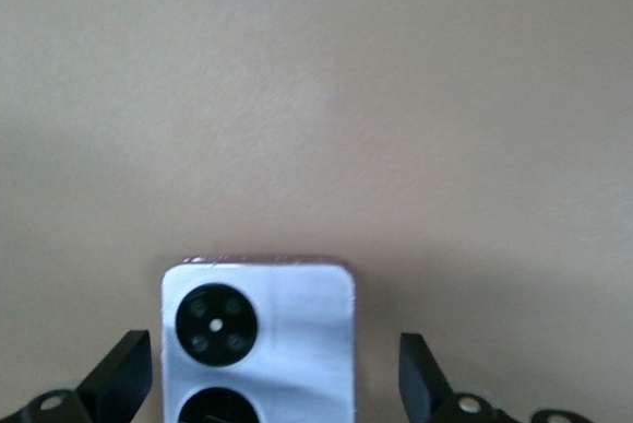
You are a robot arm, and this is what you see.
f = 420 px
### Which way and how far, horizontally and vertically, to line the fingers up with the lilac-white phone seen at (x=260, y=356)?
0.7 cm to the left, then 0.1 cm down

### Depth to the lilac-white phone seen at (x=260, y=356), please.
About 15.5 cm

